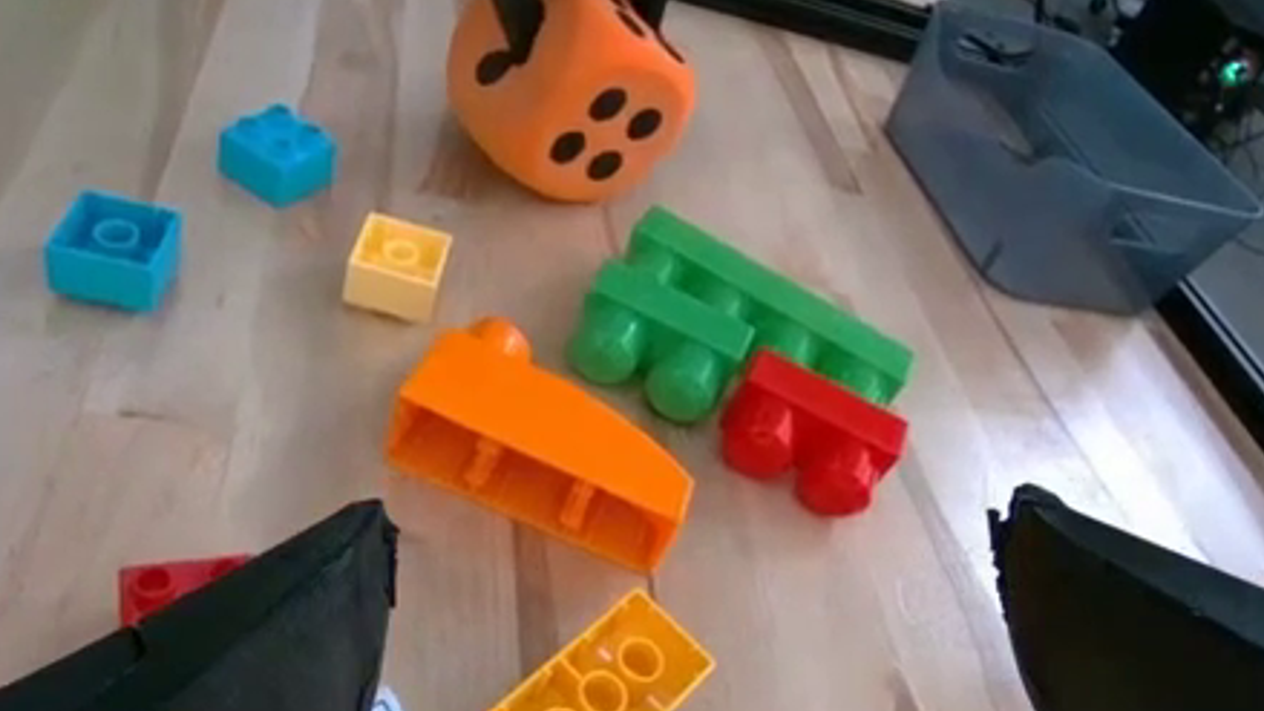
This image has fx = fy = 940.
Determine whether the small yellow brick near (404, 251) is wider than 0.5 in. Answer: Yes
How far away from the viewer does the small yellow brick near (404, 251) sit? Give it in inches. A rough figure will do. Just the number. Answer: 14
